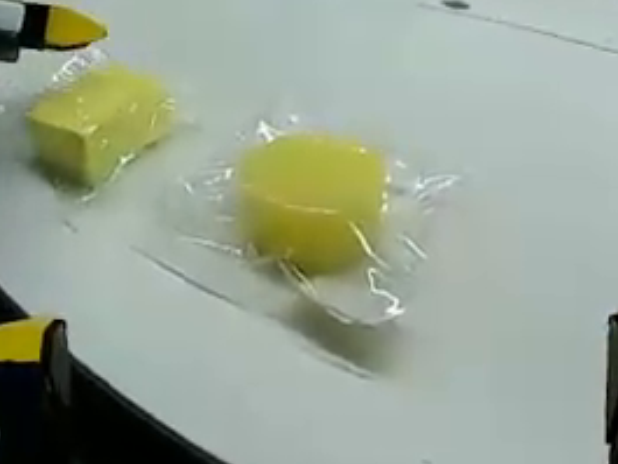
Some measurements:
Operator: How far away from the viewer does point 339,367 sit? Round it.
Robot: 21cm
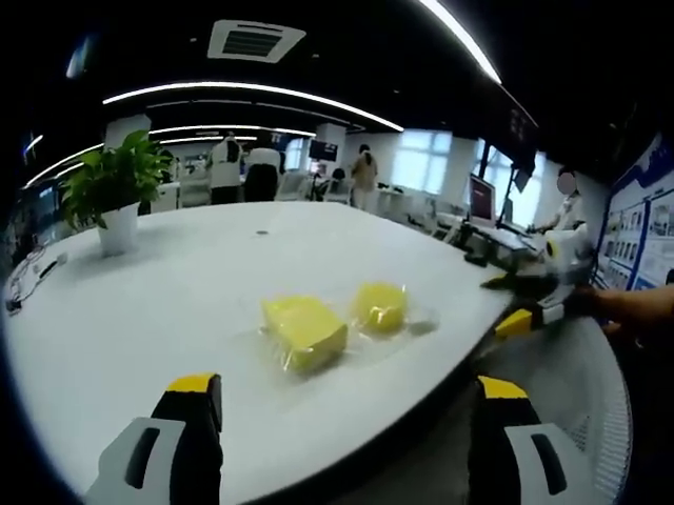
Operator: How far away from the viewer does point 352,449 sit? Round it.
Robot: 15cm
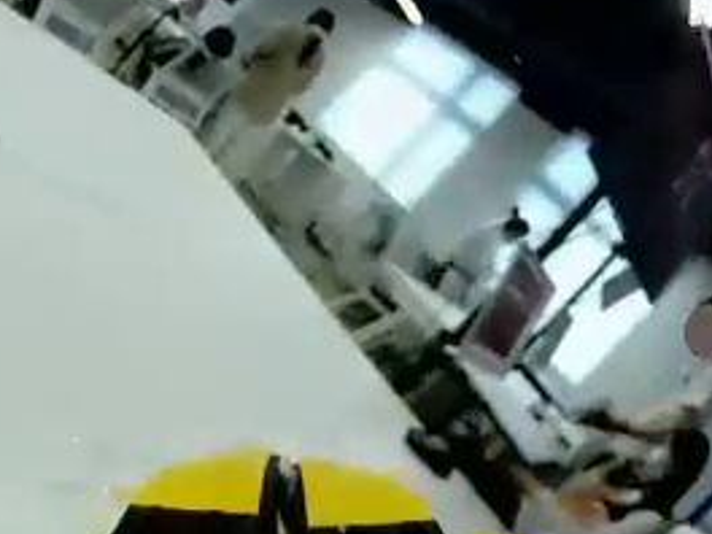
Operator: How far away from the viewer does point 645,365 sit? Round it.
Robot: 413cm
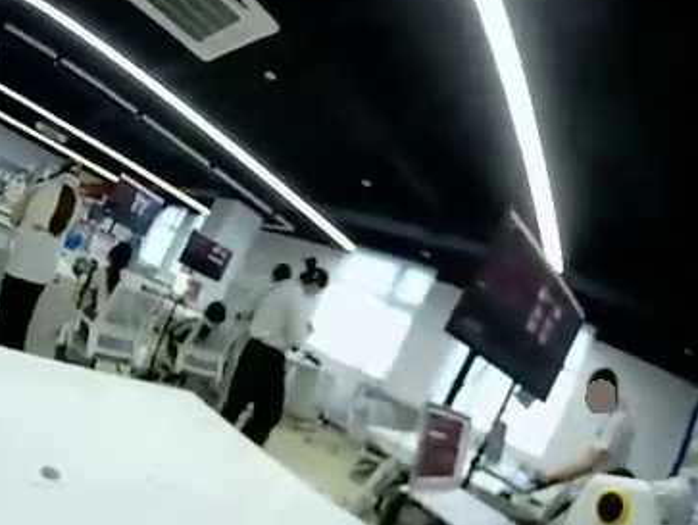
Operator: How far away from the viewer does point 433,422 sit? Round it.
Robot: 99cm
